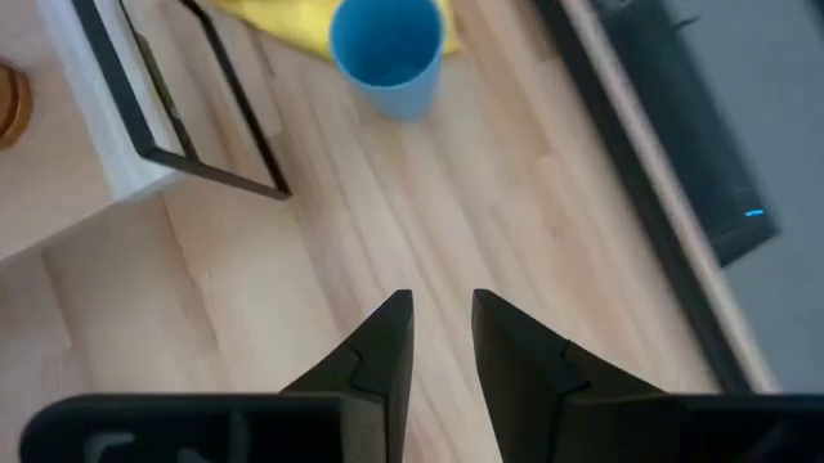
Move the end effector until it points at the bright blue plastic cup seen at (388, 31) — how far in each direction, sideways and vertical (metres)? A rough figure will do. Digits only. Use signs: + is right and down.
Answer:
[-0.03, -0.09]
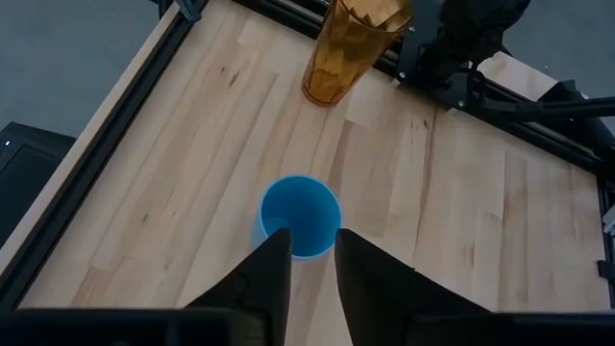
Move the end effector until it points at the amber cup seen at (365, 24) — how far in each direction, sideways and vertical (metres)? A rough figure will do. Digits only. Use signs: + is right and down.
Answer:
[+0.07, -0.10]
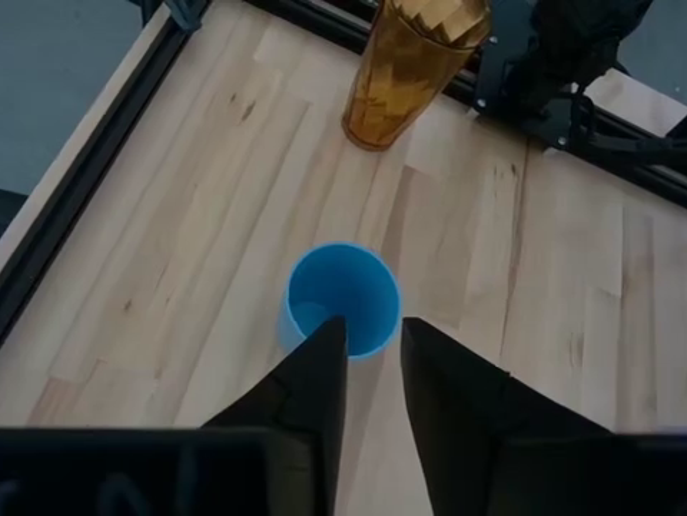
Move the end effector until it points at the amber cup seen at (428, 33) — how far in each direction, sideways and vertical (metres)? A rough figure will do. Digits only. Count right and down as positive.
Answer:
[+0.06, -0.10]
